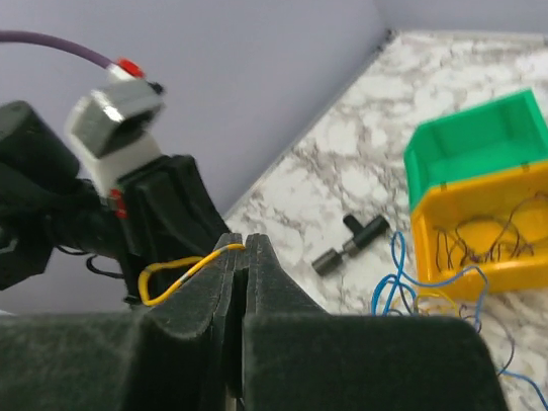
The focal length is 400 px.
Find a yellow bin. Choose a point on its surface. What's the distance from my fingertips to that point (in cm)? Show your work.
Where the fingertips would meet: pixel (247, 242), depth ≈ 14.9 cm
Yellow bin: pixel (514, 222), depth ≈ 48.7 cm
Ahead = object depth - fingertip depth = 48.7 - 14.9 = 33.8 cm
Right of the fingertips ≈ 31.6 cm
Down from the fingertips ≈ 2.1 cm
Straight-line distance = √(ahead² + right² + down²) = √(33.8² + 31.6² + 2.1²) = 46.3 cm
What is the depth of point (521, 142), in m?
0.539
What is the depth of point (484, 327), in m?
0.444
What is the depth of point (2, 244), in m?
0.302
